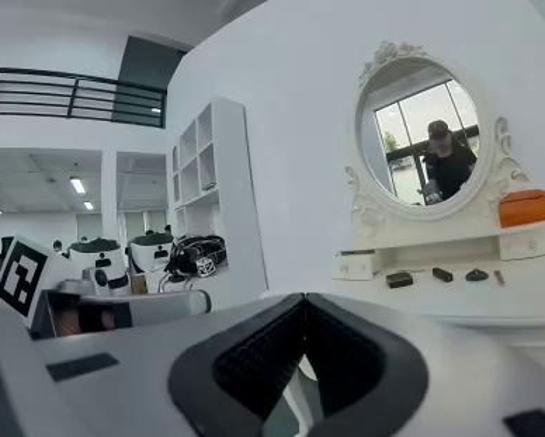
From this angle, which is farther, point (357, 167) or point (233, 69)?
point (233, 69)

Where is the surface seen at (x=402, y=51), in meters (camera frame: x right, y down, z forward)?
(0.474, -0.626, 0.553)

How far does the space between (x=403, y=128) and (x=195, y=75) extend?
2.550 metres

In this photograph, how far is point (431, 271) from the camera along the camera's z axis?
1.633 feet

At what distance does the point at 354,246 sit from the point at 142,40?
498.6cm

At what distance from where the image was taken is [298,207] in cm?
112.9

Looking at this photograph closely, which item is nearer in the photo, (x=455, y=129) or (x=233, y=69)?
(x=455, y=129)

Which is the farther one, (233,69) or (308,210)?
(233,69)

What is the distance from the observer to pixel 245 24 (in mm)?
1428

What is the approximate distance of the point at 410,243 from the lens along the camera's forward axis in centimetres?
58.2

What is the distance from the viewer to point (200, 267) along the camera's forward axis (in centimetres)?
117.5

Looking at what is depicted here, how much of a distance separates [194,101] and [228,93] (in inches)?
32.36

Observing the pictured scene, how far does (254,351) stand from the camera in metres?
0.080

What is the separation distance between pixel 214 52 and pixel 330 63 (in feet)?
5.561

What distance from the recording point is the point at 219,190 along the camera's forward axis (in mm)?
1286

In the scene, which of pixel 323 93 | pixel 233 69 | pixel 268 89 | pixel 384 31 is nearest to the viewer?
pixel 384 31

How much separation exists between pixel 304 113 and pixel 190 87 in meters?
2.093

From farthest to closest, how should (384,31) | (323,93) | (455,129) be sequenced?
(323,93)
(384,31)
(455,129)

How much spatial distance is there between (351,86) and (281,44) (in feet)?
2.281

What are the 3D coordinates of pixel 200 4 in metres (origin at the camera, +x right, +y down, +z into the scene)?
(-1.721, -4.284, 3.088)

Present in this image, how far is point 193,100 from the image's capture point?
88.43 inches

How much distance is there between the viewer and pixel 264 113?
1.275 m

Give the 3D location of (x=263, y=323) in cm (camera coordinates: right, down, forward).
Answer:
(-0.5, 4.3, 8.5)
